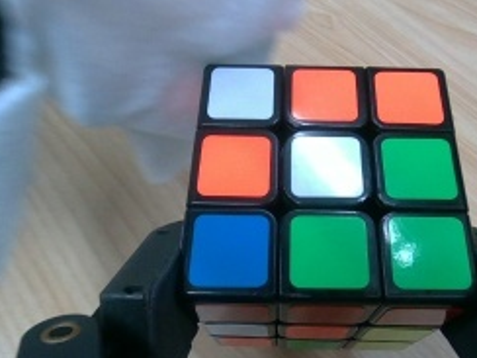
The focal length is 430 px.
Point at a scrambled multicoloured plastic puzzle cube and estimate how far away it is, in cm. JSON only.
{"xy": [329, 257], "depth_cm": 7.0}
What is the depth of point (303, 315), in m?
0.076
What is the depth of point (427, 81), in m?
0.086
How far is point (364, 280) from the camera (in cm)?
6.8
